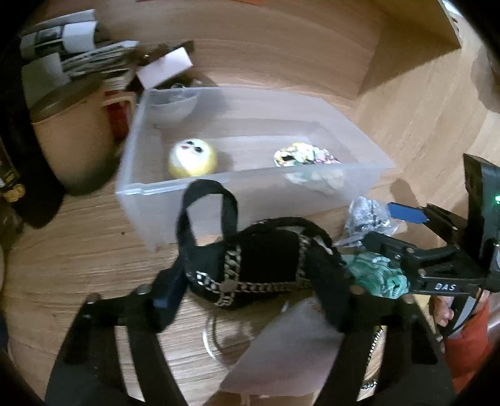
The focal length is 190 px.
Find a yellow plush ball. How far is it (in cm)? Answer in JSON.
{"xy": [192, 158], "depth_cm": 16.2}
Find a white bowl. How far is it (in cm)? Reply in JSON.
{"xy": [175, 106], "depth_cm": 19.7}
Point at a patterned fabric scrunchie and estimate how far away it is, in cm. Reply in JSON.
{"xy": [306, 156], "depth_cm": 22.5}
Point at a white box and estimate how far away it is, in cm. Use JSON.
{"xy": [166, 67], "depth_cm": 18.6}
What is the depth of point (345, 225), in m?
0.195
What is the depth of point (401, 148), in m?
0.323
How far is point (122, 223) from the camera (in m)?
0.150
